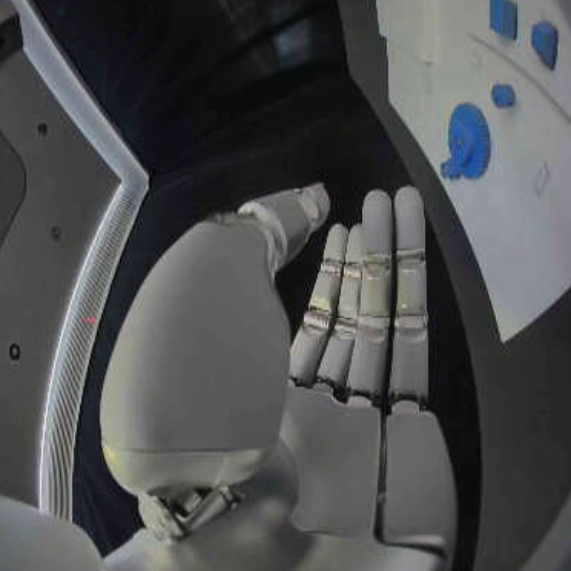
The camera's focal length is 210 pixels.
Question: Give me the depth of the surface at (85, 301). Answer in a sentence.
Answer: The camera is separated from the surface at (85, 301) by 1184 millimetres.

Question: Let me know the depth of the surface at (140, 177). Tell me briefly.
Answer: The depth at the surface at (140, 177) is 1456 millimetres.

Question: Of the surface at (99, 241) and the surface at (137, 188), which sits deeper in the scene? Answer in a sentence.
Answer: In this photo, of the surface at (99, 241) and the surface at (137, 188), the more distant one is the surface at (137, 188).

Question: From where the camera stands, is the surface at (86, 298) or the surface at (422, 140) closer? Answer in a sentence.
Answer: In the depth comparison of the surface at (86, 298) and the surface at (422, 140), the closer one is the surface at (422, 140).

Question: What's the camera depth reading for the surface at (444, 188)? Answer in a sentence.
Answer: The camera is separated from the surface at (444, 188) by 226 millimetres.

